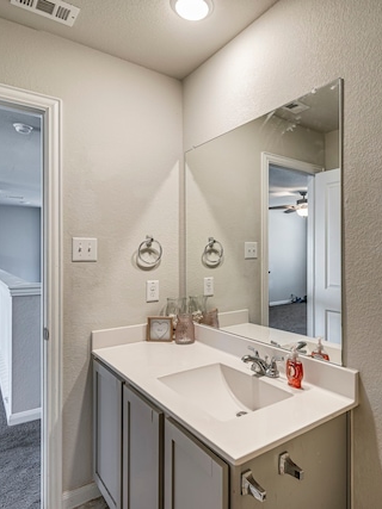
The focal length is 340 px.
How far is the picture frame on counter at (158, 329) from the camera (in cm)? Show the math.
Edge pixels: (146, 329), (174, 329)
True size: about 15.4 cm
Apparent size = 174 - 146 = 28 px
Depth = focal length * true size / apparent size = 340 * 15.4 / 28 = 187.0 cm
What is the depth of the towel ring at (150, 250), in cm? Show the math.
Edge pixels: (148, 235), (148, 270)
True size: about 19.6 cm
Apparent size = 270 - 235 = 35 px
Depth = focal length * true size / apparent size = 340 * 19.6 / 35 = 190.4 cm
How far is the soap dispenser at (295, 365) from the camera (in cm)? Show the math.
Edge pixels: (294, 348), (294, 388)
True size: about 14.8 cm
Apparent size = 388 - 348 = 40 px
Depth = focal length * true size / apparent size = 340 * 14.8 / 40 = 125.8 cm
